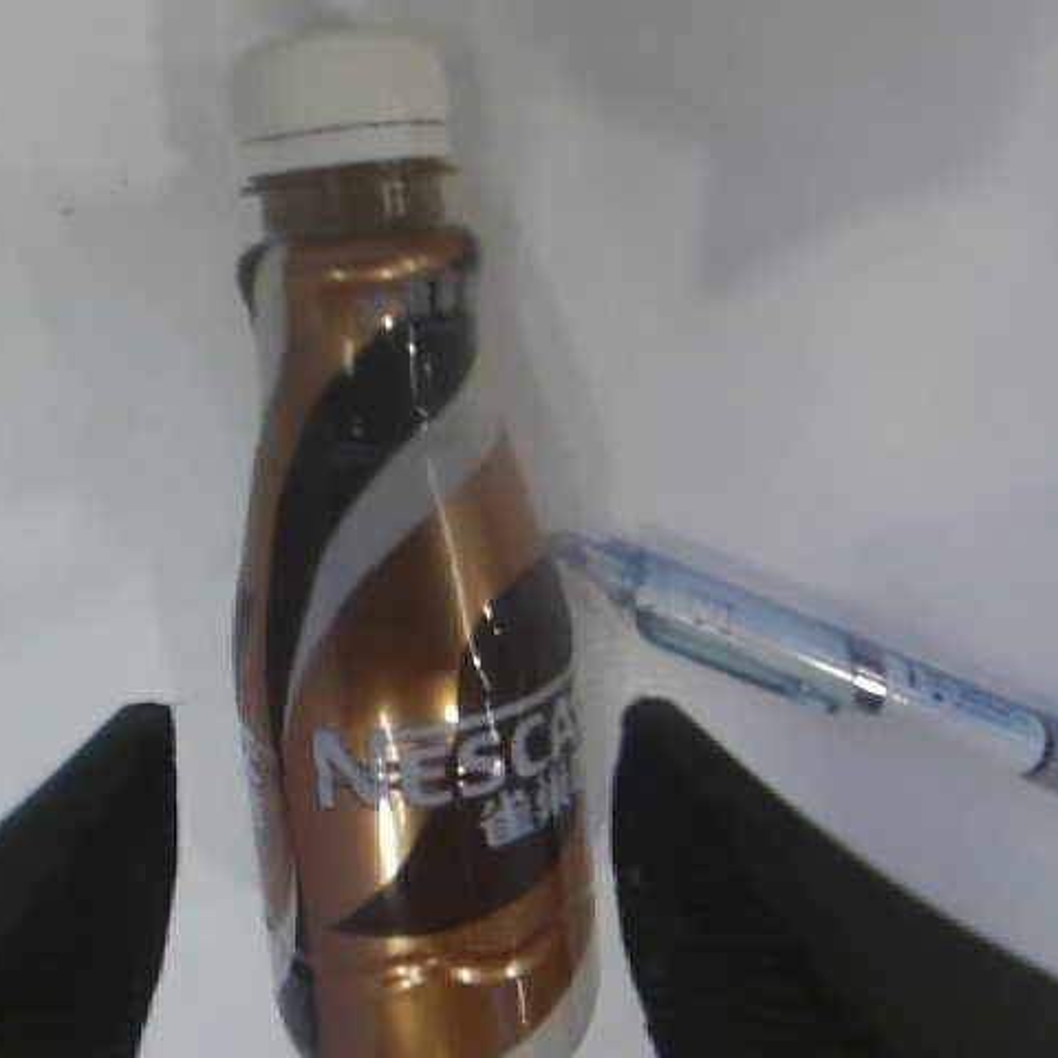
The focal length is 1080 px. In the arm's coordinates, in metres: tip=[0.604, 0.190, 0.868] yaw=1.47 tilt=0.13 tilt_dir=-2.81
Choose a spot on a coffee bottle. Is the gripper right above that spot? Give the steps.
Coffee bottle: at (408, 664)
Spot straight below the gripper: (407, 657)
Gap right in the image ≈ 0.000 m
Gap up in the image ≈ -0.002 m
Image right, in the arm's axes = (cos(yaw), sin(yaw)) = (cos(1.47), sin(1.47)) = (0.101, 0.995)
Image up, in the arm's axes = (-sin(yaw), cos(yaw)) = (-0.995, 0.101)
Move = gap right × image right + gap up × image up = 0.000 × (0.101, 0.995) + (-0.002) × (-0.995, 0.101) = (0.002, 0.000) m
New position = tip + move = (0.604, 0.190) + (0.002, 0.000) = (0.606, 0.190) m
Distance to move = √(0.002² + 0.000²) = 0.002 m
Lined up (within 0.02 m)? 0.002 < 0.02, so yes
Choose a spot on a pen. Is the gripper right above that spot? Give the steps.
Pen: at (838, 664)
Spot straight below the gripper: (407, 657)
Gap right in the image ≈ 0.078 m
Gap up in the image ≈ -0.019 m
Image right, in the arm's axes = (cos(yaw), sin(yaw)) = (cos(1.47), sin(1.47)) = (0.101, 0.995)
Image up, in the arm's axes = (-sin(yaw), cos(yaw)) = (-0.995, 0.101)
Move = gap right × image right + gap up × image up = 0.078 × (0.101, 0.995) + (-0.019) × (-0.995, 0.101) = (0.027, 0.076) m
New position = tip + move = (0.604, 0.190) + (0.027, 0.076) = (0.631, 0.266) m
Distance to move = √(0.027² + 0.076²) = 0.081 m
Lined up (within 0.02 m)? 0.081 ≥ 0.02, so no
